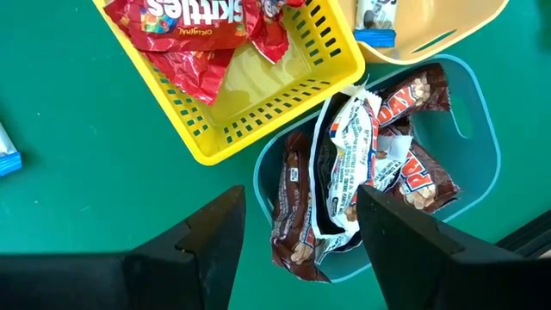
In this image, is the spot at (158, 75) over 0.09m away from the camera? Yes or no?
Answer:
yes
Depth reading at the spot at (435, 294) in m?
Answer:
Around 0.064m.
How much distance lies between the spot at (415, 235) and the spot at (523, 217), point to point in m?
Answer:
Best guess: 0.287m.
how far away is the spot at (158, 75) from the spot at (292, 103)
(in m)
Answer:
roughly 0.078m
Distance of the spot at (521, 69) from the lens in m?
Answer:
Depth: 0.243m.
